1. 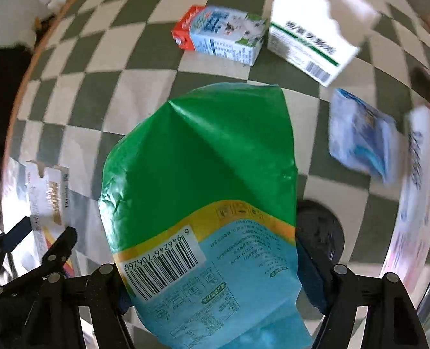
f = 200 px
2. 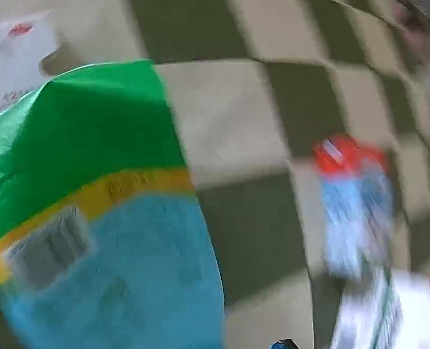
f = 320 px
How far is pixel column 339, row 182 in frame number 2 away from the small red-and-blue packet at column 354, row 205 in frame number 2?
2.0 centimetres

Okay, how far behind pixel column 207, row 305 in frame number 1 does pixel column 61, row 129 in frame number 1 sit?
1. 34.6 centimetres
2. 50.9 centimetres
1. 34.6 centimetres

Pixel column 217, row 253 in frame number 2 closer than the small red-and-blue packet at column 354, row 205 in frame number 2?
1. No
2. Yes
2. Yes

